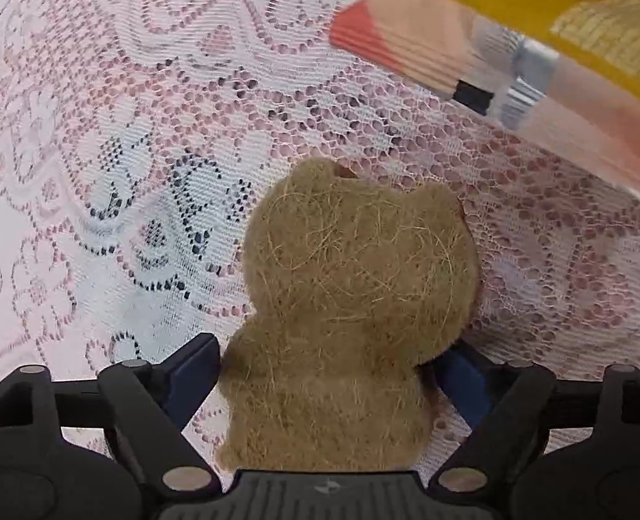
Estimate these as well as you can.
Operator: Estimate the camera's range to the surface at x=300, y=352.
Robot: About 12.1 cm
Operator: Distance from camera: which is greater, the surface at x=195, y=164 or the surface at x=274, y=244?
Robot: The surface at x=195, y=164
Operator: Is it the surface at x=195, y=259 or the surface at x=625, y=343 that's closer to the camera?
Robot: The surface at x=625, y=343
